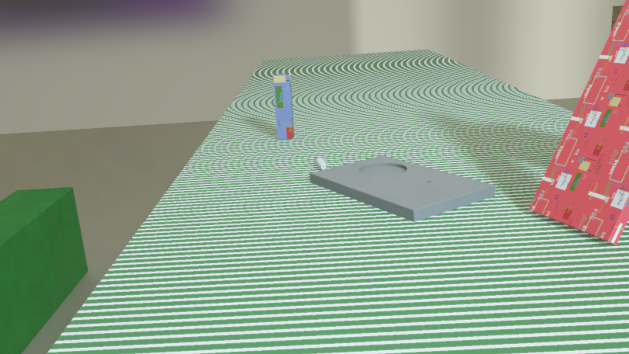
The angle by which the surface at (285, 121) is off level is 90 deg.
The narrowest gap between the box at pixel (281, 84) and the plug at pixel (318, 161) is 13.3 centimetres.
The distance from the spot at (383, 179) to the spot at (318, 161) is 11.2 centimetres.
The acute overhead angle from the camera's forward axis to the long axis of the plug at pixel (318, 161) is 9 deg.
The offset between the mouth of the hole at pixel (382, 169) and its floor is 0.4 centimetres.
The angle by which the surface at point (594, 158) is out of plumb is 29 deg.
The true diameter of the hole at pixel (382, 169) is 4.9 centimetres.
